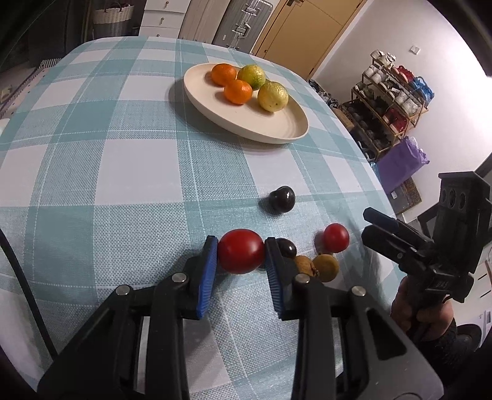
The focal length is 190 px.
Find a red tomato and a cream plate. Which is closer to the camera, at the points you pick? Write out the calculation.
Red tomato: at (240, 251), depth ~ 11.3 cm
Cream plate: at (277, 129), depth ~ 28.4 cm
Depths: 11.3 < 28.4
Closer: red tomato
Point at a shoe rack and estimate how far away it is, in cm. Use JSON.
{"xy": [390, 105], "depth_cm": 129.0}
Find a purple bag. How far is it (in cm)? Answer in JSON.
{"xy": [400, 160], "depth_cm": 119.1}
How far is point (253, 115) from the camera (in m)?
0.281
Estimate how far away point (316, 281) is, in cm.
7.3
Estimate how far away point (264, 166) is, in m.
0.234
